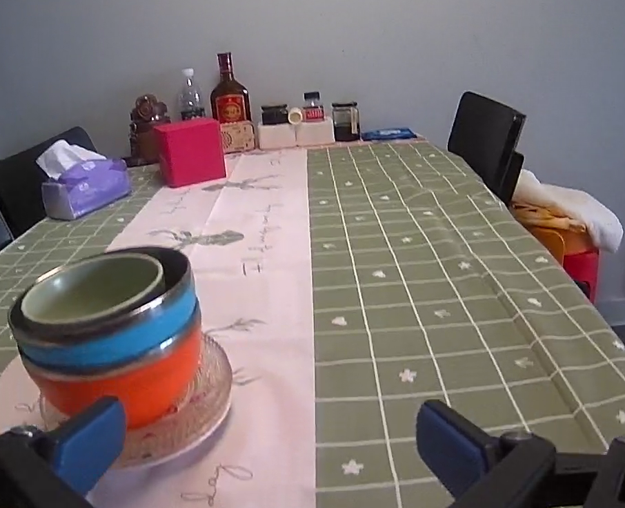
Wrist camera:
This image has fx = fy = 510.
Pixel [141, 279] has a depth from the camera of 33 centimeters.
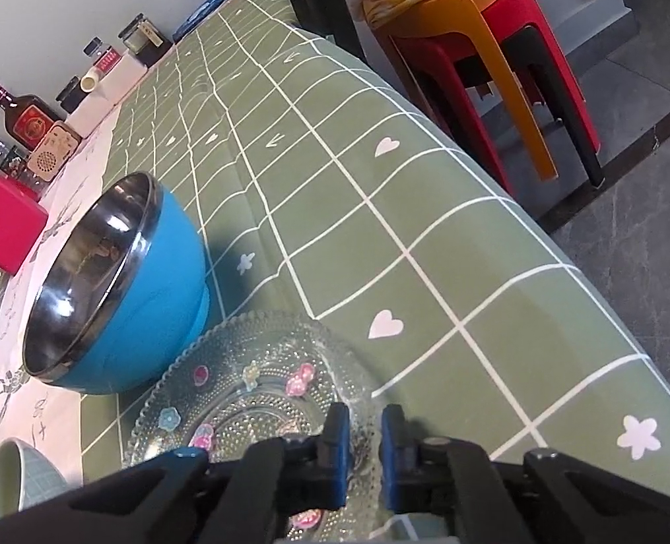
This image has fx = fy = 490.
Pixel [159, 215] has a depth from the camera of 22 centimeters.
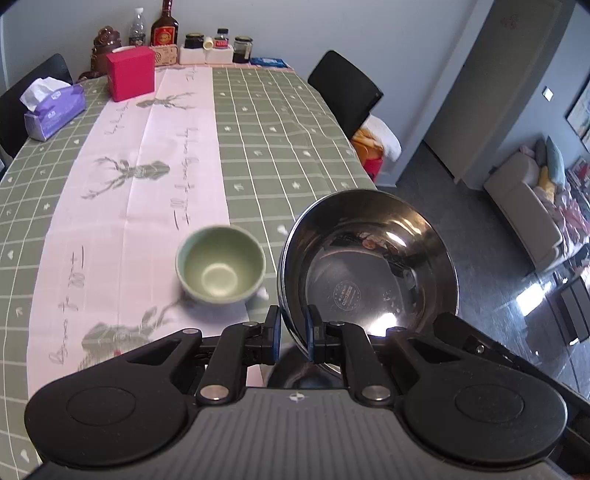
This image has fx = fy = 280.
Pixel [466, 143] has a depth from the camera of 200 centimeters.
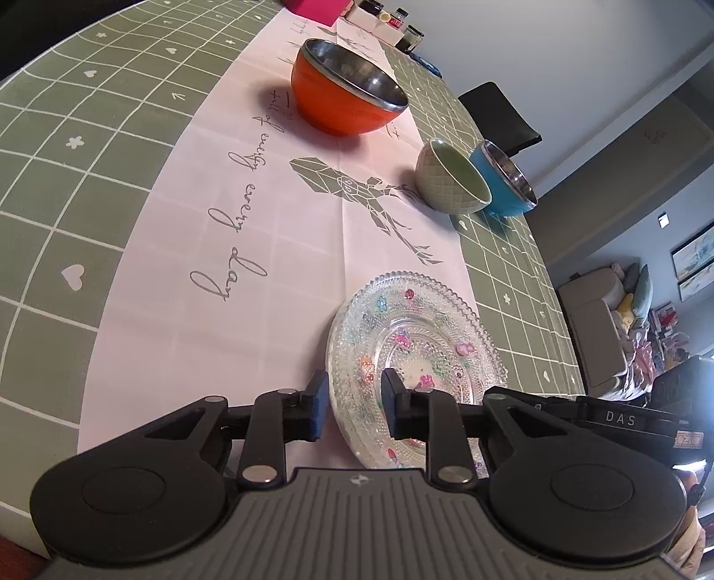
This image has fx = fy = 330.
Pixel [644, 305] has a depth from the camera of 214 centimeters.
